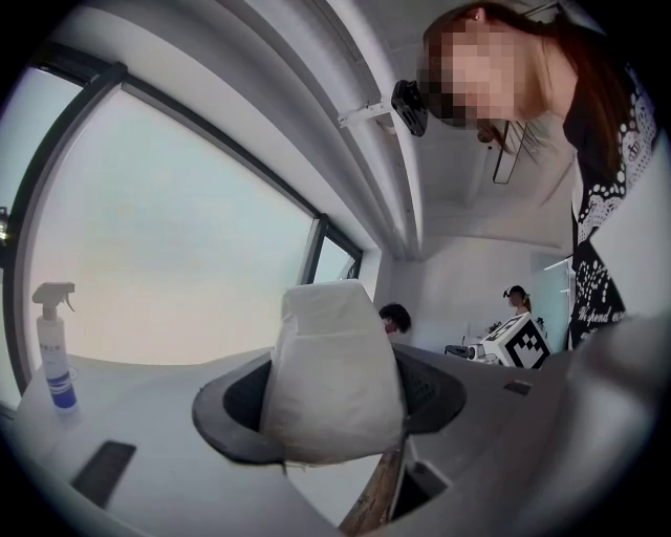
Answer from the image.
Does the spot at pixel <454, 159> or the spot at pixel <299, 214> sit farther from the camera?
The spot at pixel <454, 159>
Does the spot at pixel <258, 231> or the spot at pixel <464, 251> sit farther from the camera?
The spot at pixel <464, 251>
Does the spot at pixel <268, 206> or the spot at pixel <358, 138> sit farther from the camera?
The spot at pixel <268, 206>
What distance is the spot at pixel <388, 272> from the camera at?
242 cm
